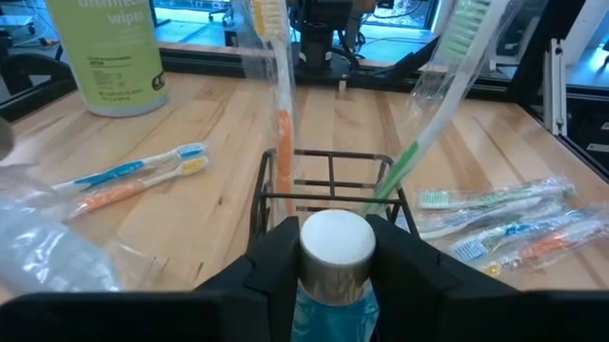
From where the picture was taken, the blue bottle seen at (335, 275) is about 8.5 cm away.
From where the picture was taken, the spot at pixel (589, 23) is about 317.9 cm away.
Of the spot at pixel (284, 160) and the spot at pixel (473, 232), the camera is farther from the spot at pixel (473, 232).
